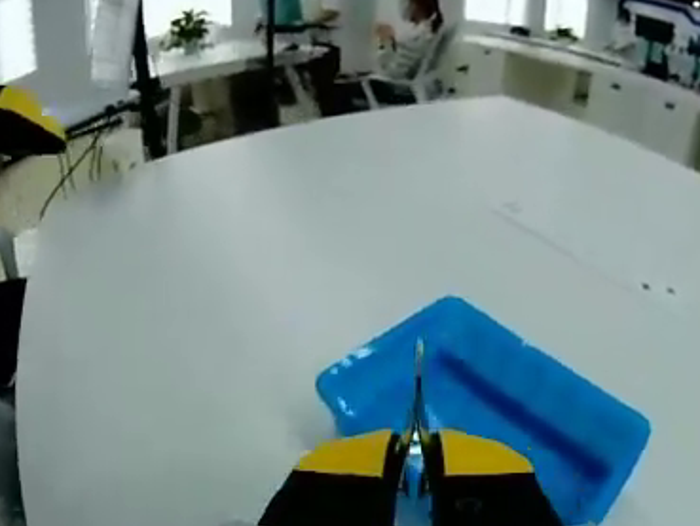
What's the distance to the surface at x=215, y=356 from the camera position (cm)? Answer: 29.6 centimetres
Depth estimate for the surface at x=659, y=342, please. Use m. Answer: 0.272 metres
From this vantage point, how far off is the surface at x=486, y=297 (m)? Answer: 0.341 metres
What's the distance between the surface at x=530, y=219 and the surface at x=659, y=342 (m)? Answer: 0.223 metres
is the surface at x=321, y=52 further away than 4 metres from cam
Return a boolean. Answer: False
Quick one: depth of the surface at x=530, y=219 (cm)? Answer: 44.7 centimetres
